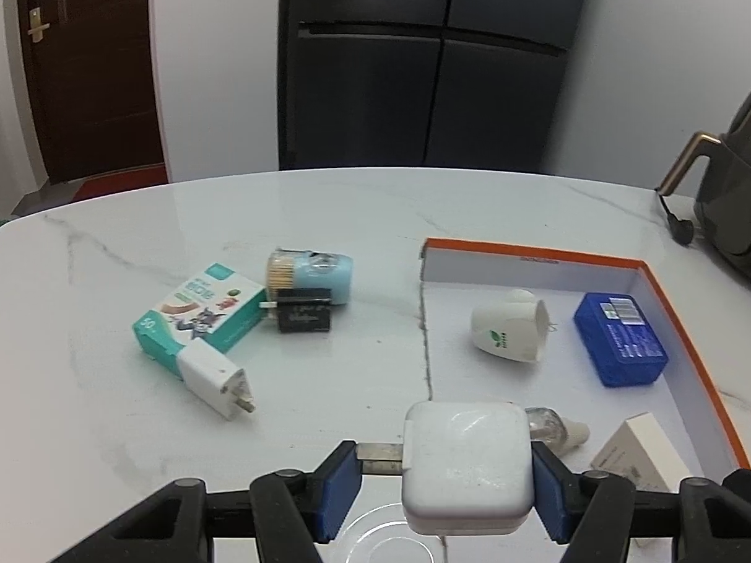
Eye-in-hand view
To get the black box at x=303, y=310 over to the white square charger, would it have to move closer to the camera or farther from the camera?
Closer.
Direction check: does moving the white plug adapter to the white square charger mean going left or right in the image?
Right.
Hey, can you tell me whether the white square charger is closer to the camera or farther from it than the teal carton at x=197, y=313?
Closer.
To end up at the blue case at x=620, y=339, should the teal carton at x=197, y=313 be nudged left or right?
Right.
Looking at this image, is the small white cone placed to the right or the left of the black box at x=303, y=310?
Right.
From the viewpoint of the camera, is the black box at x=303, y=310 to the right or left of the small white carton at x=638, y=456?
Left.
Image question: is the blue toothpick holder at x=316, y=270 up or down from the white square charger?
Up.
